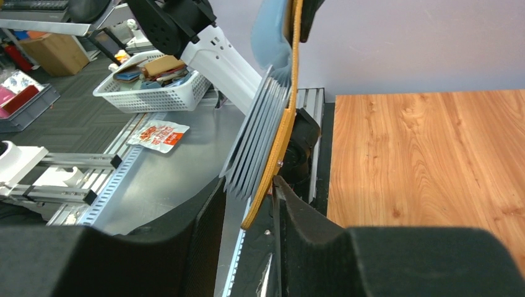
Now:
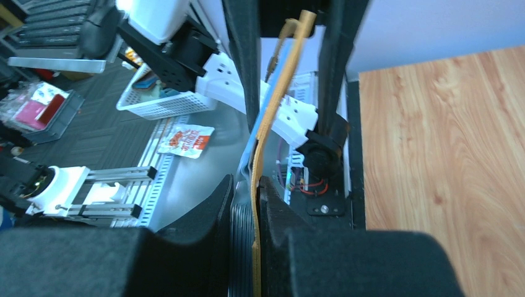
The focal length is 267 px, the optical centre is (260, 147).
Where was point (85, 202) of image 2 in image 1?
[34, 184]
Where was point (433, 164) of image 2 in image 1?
[395, 181]
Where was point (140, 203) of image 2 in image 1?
[97, 191]
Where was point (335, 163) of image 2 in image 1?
[303, 163]
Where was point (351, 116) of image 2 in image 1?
[325, 132]
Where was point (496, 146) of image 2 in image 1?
[451, 171]
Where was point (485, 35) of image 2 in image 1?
[447, 78]
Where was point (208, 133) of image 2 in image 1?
[182, 131]
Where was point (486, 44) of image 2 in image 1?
[448, 87]
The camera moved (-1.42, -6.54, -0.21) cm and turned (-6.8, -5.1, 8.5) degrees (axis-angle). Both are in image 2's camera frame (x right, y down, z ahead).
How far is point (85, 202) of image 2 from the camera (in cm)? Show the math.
Same point in image 1: (34, 184)
Lens distortion: small
With the camera's turn undone = (34, 184) rotated by (6.8, 5.1, -8.5) degrees = (80, 179)
Shift in y = 179 - 202 = -23 px
Pixels from centre = 179 - 147 = 32 px
Depth = (focal length * move down - pixels from centre * move ahead) / shift = (267 * (-6.54) - 32 * (-0.21)) / (-23) = (-1746.18 - (-6.72)) / (-23) = -1739.46 / (-23) = 75.6 cm
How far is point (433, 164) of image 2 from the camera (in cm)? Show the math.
Same point in image 1: (395, 181)
Lens distortion: small
With the camera's turn undone = (395, 181) rotated by (6.8, 5.1, -8.5) degrees = (427, 127)
Shift in y = 127 - 164 = -37 px
Pixels from centre = 127 - 147 = -20 px
Depth = (focal length * move down - pixels from centre * move ahead) / shift = (267 * (-6.54) - (-20) * (-0.21)) / (-37) = (-1746.18 - 4.2) / (-37) = -1750.38 / (-37) = 47.3 cm
